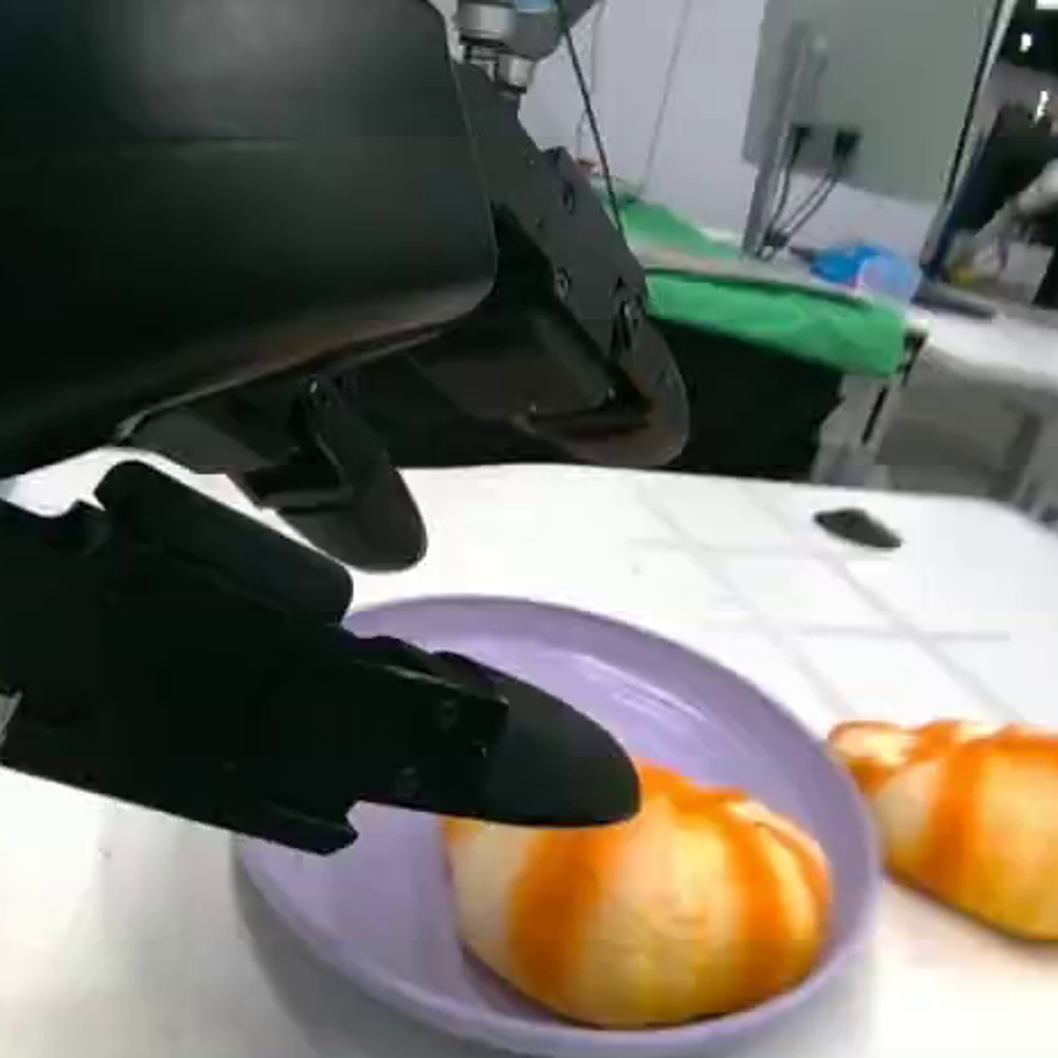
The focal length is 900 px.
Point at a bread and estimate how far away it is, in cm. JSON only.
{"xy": [673, 915], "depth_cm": 20.7}
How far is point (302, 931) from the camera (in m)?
0.20
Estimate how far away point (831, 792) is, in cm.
28.9
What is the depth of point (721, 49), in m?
2.00
